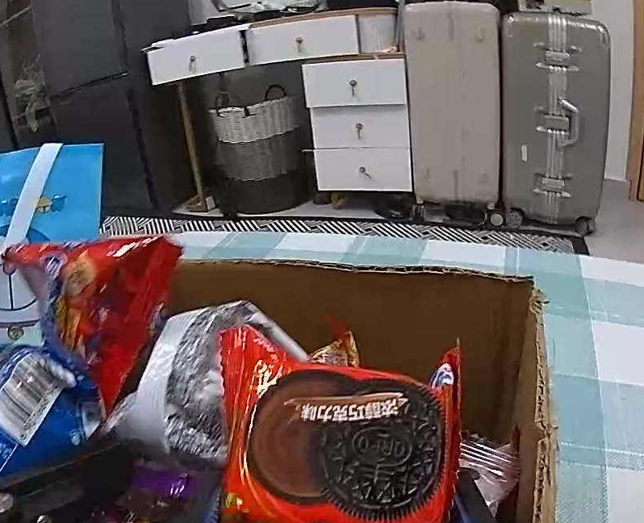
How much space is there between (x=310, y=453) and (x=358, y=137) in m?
1.927

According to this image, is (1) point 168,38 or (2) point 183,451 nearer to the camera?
(2) point 183,451

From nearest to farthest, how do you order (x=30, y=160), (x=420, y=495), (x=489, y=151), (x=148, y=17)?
(x=420, y=495), (x=30, y=160), (x=489, y=151), (x=148, y=17)

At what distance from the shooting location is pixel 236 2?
2266 mm

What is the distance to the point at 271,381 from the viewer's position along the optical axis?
11.5 cm

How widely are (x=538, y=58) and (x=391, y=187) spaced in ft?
2.587

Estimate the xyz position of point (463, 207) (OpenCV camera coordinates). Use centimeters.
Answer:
(55.4, -22.5, 190.9)

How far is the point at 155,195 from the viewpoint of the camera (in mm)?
2252

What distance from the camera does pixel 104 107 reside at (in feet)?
7.023

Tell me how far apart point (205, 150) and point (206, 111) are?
0.644 feet

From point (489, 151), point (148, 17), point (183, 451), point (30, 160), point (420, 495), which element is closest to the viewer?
point (420, 495)

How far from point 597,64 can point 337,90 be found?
981mm

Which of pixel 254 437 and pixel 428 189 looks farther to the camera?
pixel 428 189

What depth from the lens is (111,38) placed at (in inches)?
77.80

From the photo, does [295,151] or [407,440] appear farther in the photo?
[295,151]

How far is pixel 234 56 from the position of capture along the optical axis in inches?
76.05

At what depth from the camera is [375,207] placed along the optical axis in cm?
206.3

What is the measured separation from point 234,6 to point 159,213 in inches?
44.55

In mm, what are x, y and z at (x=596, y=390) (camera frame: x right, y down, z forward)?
(192, 82, 299)

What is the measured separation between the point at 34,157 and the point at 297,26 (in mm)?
1557

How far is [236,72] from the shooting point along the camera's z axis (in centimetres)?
223.8

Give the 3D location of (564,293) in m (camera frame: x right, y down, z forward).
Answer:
(0.221, 0.022, 0.416)

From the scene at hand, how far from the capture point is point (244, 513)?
0.320 feet
